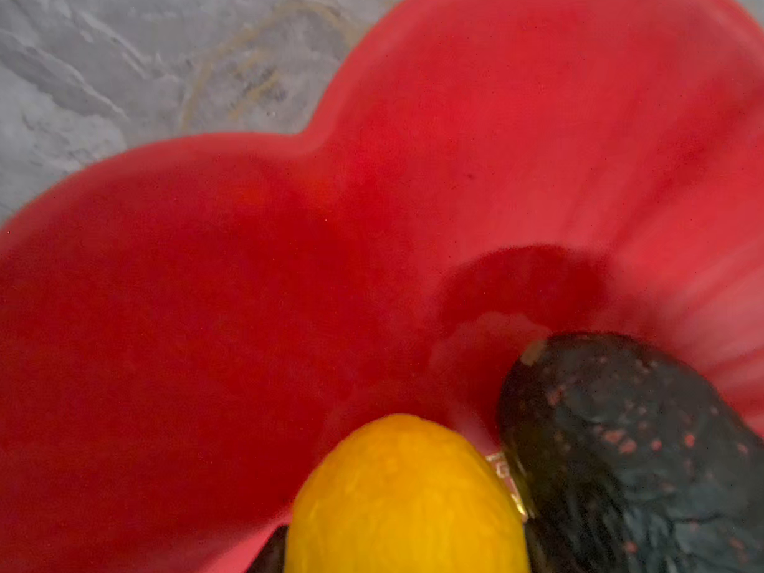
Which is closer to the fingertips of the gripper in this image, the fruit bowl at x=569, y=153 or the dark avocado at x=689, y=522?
The dark avocado.

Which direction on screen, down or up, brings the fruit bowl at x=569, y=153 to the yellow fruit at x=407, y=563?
Down.

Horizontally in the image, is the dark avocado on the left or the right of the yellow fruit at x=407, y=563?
Right.

